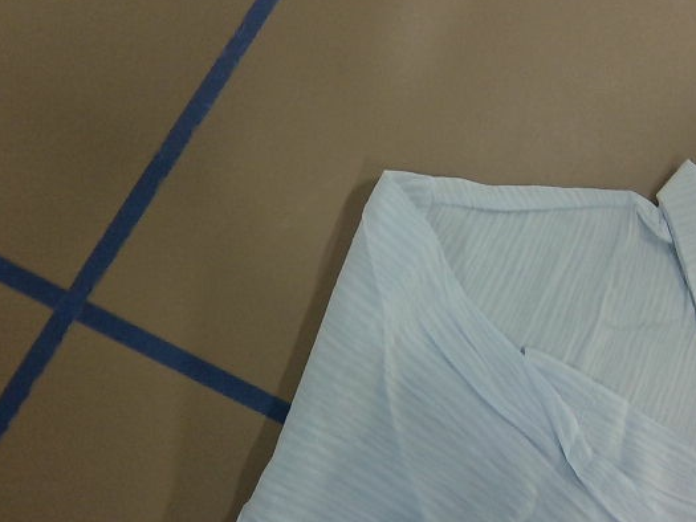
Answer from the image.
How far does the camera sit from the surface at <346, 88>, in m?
0.338
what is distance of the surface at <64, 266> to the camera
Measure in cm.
28.3
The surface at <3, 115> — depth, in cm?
28.7
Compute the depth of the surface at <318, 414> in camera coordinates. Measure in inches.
11.6
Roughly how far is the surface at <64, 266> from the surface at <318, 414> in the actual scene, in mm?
134
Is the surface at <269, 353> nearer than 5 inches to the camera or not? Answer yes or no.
No
